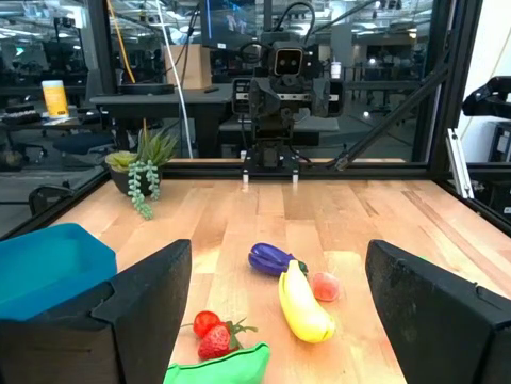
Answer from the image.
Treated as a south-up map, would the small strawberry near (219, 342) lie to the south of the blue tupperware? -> No
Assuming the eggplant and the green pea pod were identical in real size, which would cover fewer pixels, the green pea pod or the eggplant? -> The eggplant
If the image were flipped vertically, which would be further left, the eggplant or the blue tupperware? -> The blue tupperware
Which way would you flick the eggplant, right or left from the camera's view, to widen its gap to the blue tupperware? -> Right
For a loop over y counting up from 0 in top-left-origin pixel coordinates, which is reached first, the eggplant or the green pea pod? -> The eggplant
